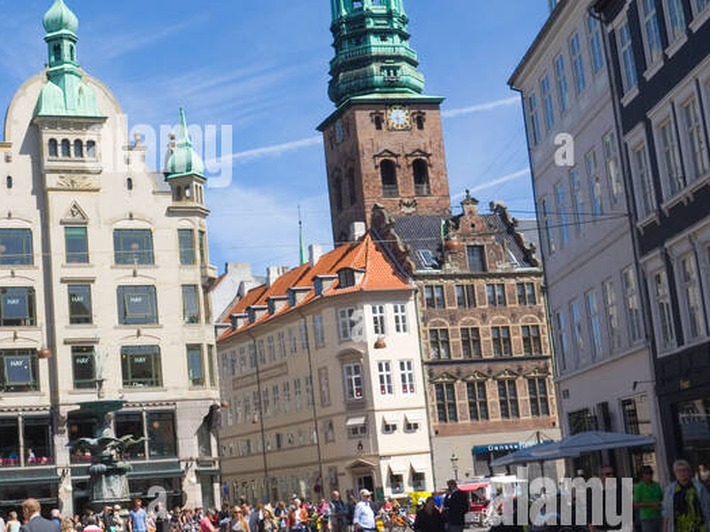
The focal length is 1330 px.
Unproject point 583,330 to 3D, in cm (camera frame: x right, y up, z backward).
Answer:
(686, -195, -4236)

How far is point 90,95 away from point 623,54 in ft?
120

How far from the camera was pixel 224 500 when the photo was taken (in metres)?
77.3

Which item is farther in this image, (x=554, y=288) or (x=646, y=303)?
(x=554, y=288)

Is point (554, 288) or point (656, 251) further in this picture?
point (554, 288)

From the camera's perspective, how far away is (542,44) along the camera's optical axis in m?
43.0

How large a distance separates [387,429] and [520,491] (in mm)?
38784

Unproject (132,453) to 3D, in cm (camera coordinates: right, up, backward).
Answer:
(-1051, -890, -6243)

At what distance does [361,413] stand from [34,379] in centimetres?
2010

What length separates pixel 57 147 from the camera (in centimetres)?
6406

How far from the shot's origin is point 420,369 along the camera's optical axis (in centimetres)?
7644

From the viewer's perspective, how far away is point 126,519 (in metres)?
47.8

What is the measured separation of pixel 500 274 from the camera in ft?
263

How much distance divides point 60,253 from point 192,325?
737 cm

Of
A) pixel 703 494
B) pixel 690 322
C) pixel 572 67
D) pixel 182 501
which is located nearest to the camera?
pixel 703 494

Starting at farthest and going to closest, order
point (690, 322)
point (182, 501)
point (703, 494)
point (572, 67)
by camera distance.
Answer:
1. point (182, 501)
2. point (572, 67)
3. point (690, 322)
4. point (703, 494)

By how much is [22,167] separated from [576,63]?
32356mm

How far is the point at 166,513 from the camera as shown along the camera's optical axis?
57.1m

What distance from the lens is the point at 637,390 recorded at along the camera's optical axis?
3721cm

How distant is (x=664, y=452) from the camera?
35444 millimetres

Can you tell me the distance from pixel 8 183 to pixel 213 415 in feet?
49.5

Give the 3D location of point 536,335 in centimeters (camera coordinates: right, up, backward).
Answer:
(1047, -405, -8076)

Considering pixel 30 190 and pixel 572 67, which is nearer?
pixel 572 67
